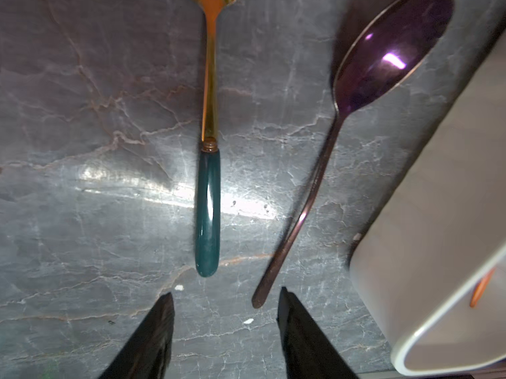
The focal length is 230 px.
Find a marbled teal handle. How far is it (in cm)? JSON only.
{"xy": [208, 181], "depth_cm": 12.0}
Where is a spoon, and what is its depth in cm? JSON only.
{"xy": [386, 53], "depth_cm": 10.1}
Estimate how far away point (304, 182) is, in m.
0.144
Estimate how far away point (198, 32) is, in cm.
9.7
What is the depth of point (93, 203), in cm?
12.1
